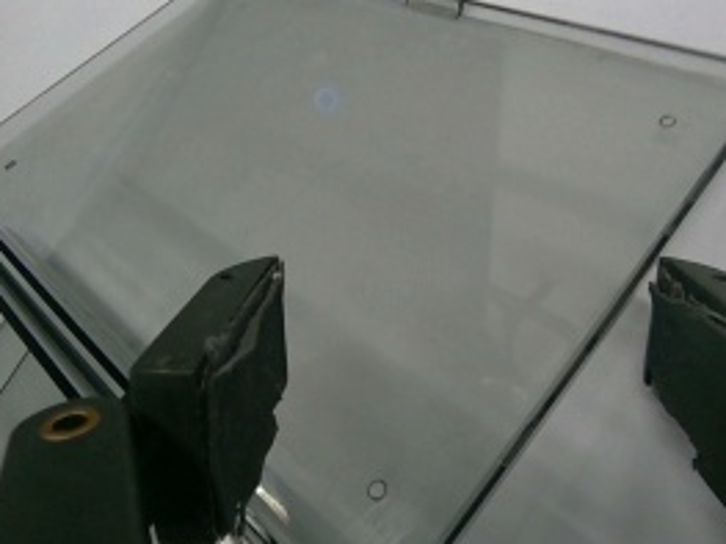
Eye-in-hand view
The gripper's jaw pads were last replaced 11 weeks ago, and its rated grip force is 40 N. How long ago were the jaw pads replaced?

11 weeks ago

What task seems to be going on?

No clear task is visible; the open gripper is just held over a glassy panel with nothing between its jaws.

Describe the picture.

A wrist-camera view shows dark, worn gripper jaws in front of a greyish, glass-like panel with dark edges and a few small ring marks.

Say the depth of the spot at pixel 285,310. [cm]

15.4

